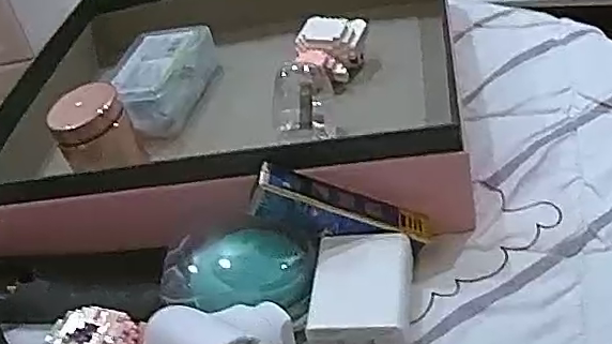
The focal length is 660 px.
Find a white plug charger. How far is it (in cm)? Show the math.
Pixel: (358, 308)
Edges: (310, 301), (408, 308)
Apparent span = √((408 - 310)² + (308 - 301)²) = 98 px
Actual span ≈ 4.0 cm
Depth = focal length × actual span / apparent span = 660 × 4.0 / 98 = 26.9 cm
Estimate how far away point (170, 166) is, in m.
0.296
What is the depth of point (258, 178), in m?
0.286
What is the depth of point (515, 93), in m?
0.370
